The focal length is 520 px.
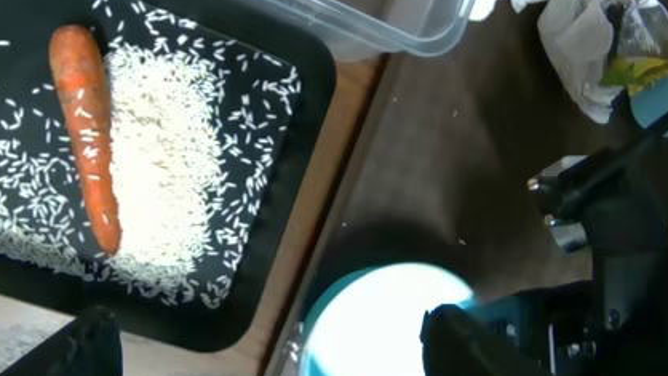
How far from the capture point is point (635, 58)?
35.1 centimetres

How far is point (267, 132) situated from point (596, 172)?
17.7cm

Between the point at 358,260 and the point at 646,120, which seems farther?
the point at 646,120

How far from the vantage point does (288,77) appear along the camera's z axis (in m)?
0.324

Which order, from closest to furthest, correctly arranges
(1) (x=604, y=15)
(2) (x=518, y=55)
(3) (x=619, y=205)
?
1. (3) (x=619, y=205)
2. (1) (x=604, y=15)
3. (2) (x=518, y=55)

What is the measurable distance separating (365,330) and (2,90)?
0.264m

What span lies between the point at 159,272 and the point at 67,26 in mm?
151

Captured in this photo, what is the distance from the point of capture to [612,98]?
0.405 meters

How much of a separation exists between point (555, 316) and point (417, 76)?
0.579 ft

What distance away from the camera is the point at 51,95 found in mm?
278

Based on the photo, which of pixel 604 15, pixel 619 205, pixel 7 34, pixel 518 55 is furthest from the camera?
pixel 518 55

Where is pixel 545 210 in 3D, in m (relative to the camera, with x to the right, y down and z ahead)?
(0.100, 0.010, 0.265)

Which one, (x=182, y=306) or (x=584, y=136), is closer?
(x=182, y=306)

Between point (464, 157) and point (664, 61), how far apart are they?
0.132 m

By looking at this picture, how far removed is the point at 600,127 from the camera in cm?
40.3

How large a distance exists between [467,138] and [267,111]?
0.141 meters

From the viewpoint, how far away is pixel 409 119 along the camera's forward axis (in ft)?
1.160

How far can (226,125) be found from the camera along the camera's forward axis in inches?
12.30

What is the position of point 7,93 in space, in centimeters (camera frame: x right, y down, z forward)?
(-18.5, -5.3, 27.0)

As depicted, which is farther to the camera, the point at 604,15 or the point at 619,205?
the point at 604,15

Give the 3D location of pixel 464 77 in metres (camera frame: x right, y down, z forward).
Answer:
(0.088, -0.076, 0.365)

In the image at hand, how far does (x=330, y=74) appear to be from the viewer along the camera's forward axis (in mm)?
303

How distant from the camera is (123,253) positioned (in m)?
0.295
